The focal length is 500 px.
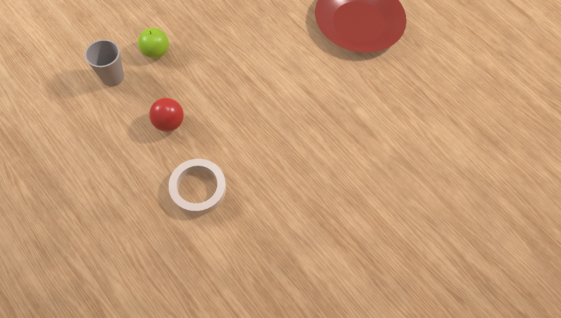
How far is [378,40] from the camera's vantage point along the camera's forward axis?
1.12m

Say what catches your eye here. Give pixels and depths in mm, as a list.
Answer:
- plate [361,23]: 1138 mm
- cup [104,57]: 1019 mm
- ball [166,114]: 942 mm

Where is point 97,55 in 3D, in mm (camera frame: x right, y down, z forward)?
(-371, -210, 1005)

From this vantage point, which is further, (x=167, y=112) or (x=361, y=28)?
(x=361, y=28)

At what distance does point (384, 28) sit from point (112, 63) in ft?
1.97

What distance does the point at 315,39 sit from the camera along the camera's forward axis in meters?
1.12

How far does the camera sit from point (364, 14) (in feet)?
3.77

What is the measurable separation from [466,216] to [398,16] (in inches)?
18.99

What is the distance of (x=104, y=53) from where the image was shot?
101.1cm

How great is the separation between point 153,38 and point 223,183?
13.61 inches

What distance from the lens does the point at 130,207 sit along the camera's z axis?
925 mm

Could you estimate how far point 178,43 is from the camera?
109.1cm

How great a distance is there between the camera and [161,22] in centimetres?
111.4

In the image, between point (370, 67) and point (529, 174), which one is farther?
point (370, 67)

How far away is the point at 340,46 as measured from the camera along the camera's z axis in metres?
1.08

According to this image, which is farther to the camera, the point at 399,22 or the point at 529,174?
the point at 399,22

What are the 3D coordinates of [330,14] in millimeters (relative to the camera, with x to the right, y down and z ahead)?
(115, -331, 1140)

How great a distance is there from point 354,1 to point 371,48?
0.15 metres
